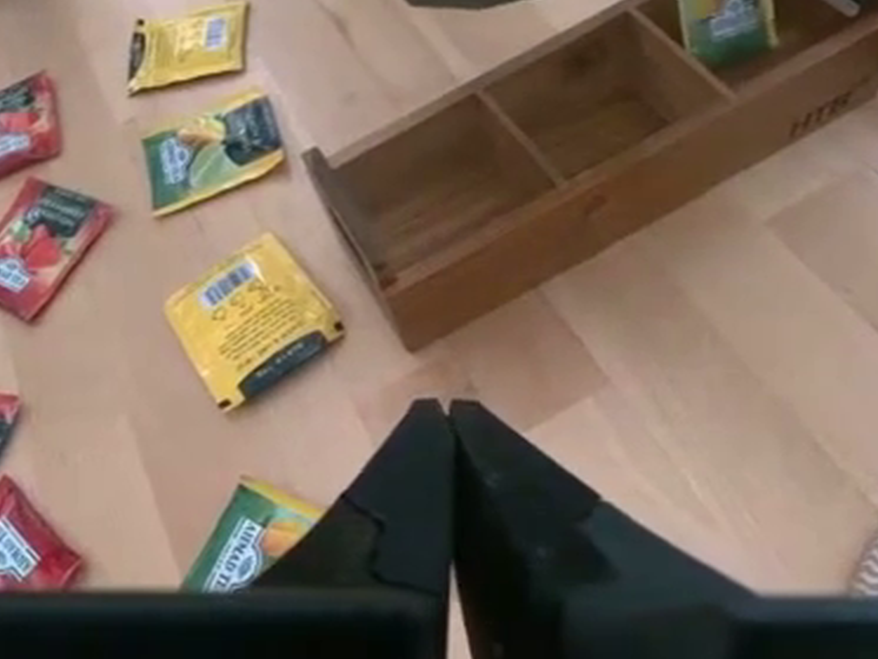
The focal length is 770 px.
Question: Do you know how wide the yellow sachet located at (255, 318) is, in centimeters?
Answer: 6.6 cm.

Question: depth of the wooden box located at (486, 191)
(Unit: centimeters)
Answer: 35.5 cm.

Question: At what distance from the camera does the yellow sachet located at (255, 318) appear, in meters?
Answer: 0.351 m.

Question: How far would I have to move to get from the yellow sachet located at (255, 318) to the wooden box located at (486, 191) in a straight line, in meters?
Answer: 0.121 m.

